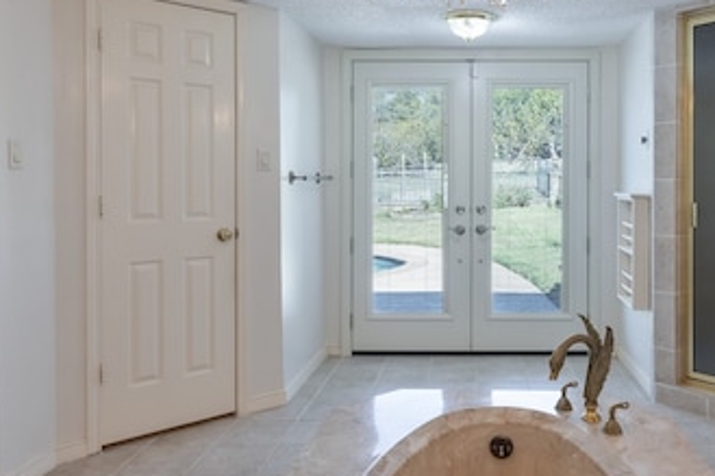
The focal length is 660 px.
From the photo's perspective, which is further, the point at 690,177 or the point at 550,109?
the point at 550,109

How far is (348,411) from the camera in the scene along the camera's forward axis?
228cm

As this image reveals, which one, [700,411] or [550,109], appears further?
[550,109]

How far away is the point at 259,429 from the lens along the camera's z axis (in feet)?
11.5

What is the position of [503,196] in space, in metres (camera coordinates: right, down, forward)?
(1.04, -0.29, 4.56)

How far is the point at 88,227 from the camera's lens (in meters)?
3.25

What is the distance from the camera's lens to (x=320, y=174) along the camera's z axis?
4.62 m

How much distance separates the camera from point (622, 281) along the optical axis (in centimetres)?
392

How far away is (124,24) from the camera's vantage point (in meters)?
3.25

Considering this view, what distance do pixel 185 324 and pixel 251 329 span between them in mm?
339

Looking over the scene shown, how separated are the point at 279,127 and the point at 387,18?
0.89 meters

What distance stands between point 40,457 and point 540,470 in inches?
85.5

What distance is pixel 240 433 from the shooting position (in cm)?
347

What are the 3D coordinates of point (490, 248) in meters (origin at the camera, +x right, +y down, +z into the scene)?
(0.96, 0.08, 4.62)

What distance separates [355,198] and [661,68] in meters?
2.26

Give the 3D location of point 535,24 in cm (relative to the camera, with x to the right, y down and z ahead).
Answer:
(108, -129, 380)

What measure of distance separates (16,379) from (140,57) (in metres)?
1.51

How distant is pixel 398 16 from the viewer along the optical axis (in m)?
3.71

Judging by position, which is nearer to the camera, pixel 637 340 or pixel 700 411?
pixel 700 411

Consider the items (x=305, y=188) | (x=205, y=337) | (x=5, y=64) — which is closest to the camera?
(x=5, y=64)

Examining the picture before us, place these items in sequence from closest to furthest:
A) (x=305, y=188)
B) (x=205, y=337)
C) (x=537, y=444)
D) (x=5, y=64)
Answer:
1. (x=537, y=444)
2. (x=5, y=64)
3. (x=205, y=337)
4. (x=305, y=188)

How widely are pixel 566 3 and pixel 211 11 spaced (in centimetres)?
185

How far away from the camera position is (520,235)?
15.0 feet
